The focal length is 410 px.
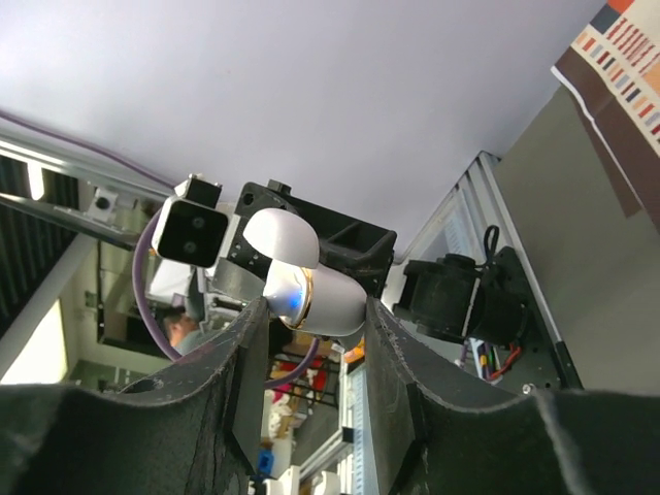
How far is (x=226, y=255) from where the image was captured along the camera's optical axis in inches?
11.01

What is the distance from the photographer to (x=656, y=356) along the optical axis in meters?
0.315

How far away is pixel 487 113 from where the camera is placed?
609 mm

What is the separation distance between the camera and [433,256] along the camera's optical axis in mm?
721

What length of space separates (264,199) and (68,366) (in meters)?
5.050

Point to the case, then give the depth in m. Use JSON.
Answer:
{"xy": [330, 304], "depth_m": 0.143}

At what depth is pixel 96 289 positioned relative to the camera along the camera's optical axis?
431.6 centimetres

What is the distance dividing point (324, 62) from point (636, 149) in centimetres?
39.2

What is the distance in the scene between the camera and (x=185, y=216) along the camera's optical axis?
0.269 m

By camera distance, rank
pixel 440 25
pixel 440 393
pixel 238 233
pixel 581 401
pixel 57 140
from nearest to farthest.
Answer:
pixel 581 401, pixel 440 393, pixel 238 233, pixel 440 25, pixel 57 140

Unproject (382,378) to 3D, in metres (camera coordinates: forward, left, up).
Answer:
(0.099, -0.013, -0.032)

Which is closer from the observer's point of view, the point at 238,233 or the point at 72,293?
the point at 238,233

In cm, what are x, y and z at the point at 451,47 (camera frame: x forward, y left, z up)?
(54.4, -16.5, 27.6)

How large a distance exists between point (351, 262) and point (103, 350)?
496.5 cm

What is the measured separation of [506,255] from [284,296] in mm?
440

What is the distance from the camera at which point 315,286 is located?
5.58 inches

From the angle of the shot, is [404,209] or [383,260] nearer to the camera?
[383,260]

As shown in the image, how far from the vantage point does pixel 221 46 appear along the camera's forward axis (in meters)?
0.557
